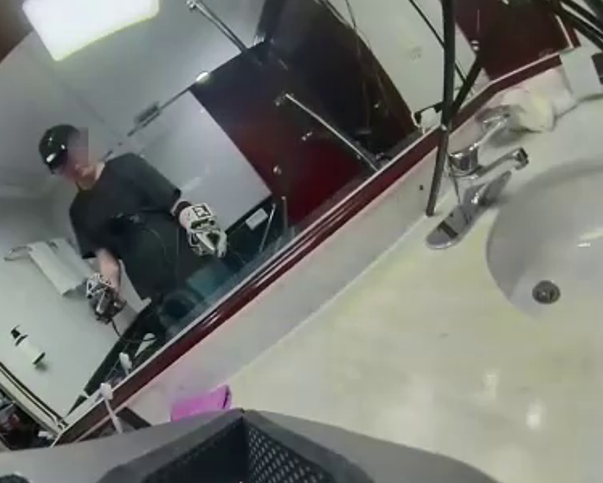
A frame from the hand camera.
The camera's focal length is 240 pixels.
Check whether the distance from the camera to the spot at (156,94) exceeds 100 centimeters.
Yes.
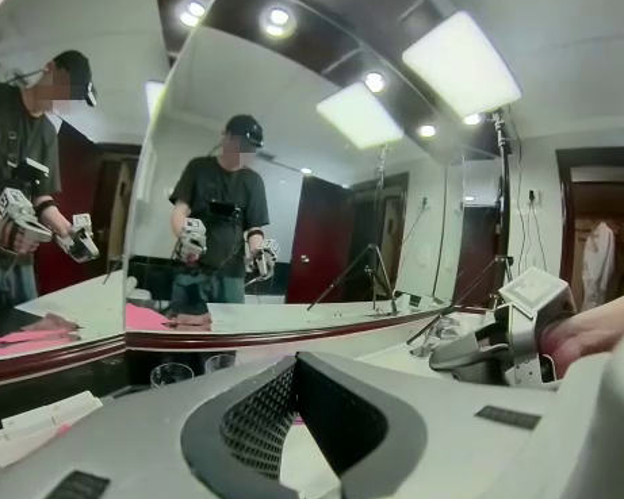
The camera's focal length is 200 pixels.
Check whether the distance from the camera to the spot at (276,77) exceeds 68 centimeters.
Yes.
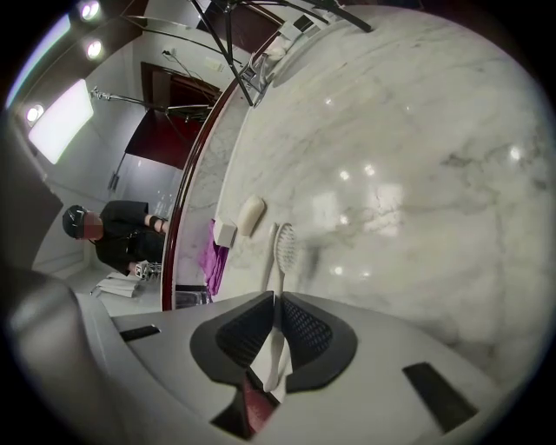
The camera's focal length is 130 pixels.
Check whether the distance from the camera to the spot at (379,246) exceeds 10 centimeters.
No.
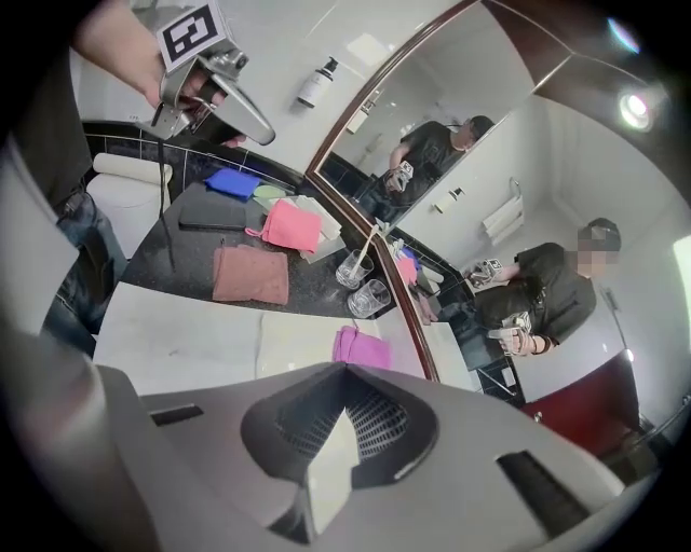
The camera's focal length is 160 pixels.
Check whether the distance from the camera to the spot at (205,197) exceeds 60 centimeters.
No.
